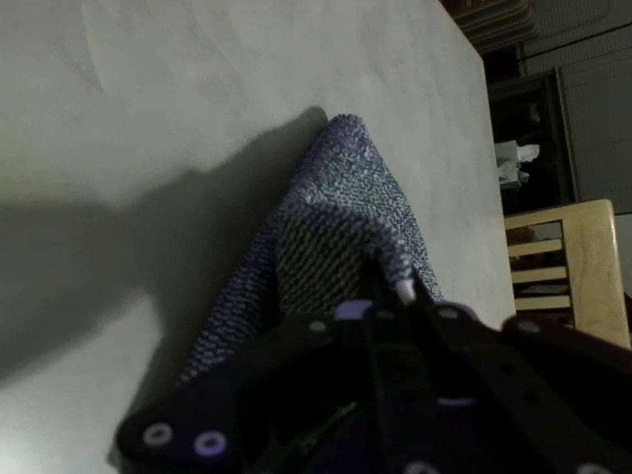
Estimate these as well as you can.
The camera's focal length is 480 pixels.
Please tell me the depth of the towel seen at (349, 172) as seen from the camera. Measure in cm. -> 23.9 cm.
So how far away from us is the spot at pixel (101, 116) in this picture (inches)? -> It's 6.4 in away.
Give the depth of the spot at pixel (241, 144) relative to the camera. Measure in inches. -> That's 8.8 in.
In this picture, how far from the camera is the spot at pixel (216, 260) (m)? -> Its depth is about 0.200 m.
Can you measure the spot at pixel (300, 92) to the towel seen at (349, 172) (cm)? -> Somewhere around 6.7 cm.
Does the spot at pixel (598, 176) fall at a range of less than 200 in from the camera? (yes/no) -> Yes.
